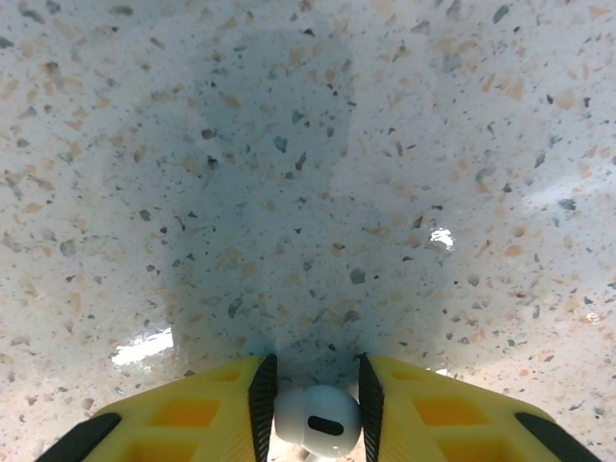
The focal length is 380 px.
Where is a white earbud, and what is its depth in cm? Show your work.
Position in the image: (318, 418)
Edges: (274, 423), (360, 423)
Size in the image = 360 - 274 = 86 px
Actual size ~ 2.0 cm
Distance from the camera = focal length * actual size / size in the image = 380 * 2.0 / 86 = 8.8 cm
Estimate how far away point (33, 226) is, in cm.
7.6
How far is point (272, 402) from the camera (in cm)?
9.2
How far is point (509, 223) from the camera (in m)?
0.084
